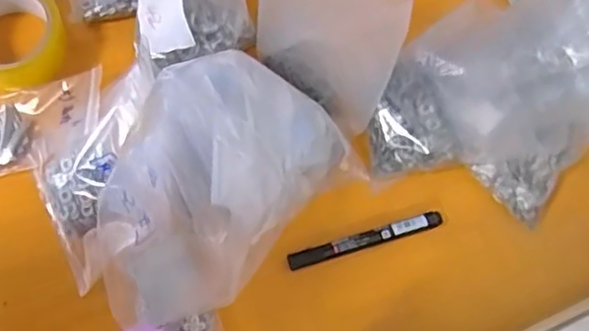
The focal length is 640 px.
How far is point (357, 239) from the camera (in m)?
0.56
